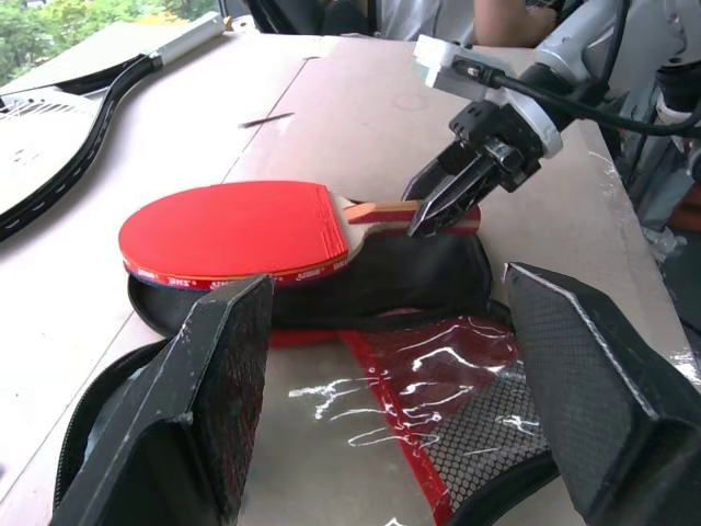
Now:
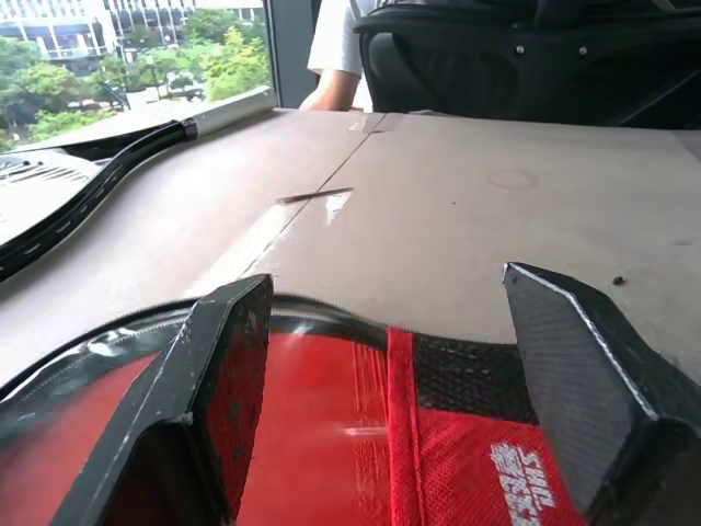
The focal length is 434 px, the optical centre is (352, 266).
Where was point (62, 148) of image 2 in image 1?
[56, 86]
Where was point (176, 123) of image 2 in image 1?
[144, 56]
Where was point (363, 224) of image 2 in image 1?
[301, 142]
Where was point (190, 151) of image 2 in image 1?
[160, 81]
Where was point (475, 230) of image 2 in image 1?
[374, 144]
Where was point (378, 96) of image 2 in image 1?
[313, 17]
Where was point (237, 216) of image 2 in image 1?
[213, 140]
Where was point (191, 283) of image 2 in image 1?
hidden
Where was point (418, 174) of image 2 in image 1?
[341, 99]
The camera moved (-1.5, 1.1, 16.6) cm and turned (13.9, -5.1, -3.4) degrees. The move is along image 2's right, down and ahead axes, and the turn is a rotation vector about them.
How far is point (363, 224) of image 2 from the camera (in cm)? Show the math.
In image 1: (301, 142)
Lens distortion: small
Without the rotation = (301, 142) rotated by (-13.9, 5.1, 3.4) degrees = (345, 249)
Shift in y = 249 − 224 = 25 px
Pixels from centre = 249 − 266 = -17 px
Depth = (focal length × move down − pixels from centre × move ahead) / shift = (434 × 1.1 − (-17) × 16.6) / 25 = (477.4 − (-282.2)) / 25 = 759.6 / 25 = 30.4 cm
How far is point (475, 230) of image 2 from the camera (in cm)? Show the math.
In image 1: (374, 144)
Lens distortion: small
Without the rotation = (374, 144) rotated by (-13.9, 5.1, 3.4) degrees = (416, 254)
Shift in x = 416 − 475 = -59 px
Pixels from centre = 416 − 352 = 64 px
Depth = (focal length × move right − pixels from centre × move ahead) / shift = (434 × (-1.5) − 64 × 16.6) / (-59) = (-651 − 1062.4) / (-59) = -1713.4 / (-59) = 29.0 cm
